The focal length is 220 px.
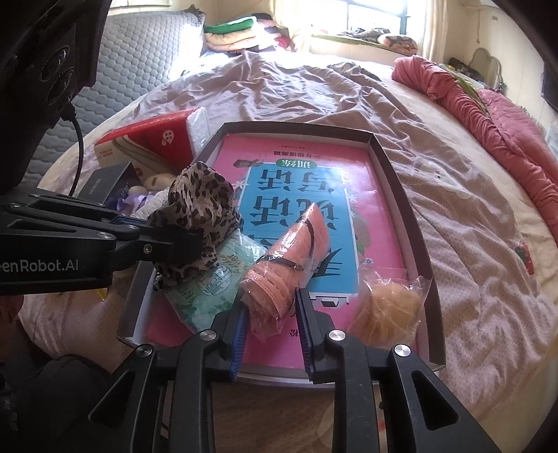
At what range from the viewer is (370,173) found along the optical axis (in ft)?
0.828

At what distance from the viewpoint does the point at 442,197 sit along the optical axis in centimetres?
22.2

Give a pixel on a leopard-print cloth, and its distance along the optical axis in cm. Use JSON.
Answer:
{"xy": [199, 216], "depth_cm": 12.2}

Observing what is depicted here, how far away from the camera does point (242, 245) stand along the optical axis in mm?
153

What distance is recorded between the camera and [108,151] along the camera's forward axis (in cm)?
22.7

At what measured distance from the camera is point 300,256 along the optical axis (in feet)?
0.410

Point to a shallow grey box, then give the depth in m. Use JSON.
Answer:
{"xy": [390, 167], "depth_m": 0.218}

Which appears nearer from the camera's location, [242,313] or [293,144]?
[242,313]

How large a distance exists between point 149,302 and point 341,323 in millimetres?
150

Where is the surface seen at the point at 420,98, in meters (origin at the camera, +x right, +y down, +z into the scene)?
(0.587, -0.570, 0.581)

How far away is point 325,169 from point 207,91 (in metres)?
0.505

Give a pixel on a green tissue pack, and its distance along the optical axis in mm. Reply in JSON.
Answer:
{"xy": [209, 289], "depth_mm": 132}

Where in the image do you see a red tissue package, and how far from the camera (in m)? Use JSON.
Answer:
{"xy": [150, 143], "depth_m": 0.226}

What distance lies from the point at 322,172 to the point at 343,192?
0.041 m

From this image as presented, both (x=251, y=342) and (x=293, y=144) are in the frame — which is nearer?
(x=251, y=342)

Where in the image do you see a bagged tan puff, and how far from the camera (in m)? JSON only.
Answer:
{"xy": [386, 307], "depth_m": 0.112}

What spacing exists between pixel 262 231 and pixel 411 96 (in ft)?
2.834

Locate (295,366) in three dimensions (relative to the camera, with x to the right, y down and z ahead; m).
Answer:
(0.014, 0.087, 0.127)

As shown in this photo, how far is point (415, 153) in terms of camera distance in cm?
29.4

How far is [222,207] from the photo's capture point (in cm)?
14.1

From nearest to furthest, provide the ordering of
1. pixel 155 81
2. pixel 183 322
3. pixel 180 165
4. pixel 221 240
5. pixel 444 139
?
pixel 183 322 → pixel 221 240 → pixel 180 165 → pixel 444 139 → pixel 155 81

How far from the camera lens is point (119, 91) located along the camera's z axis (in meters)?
0.586
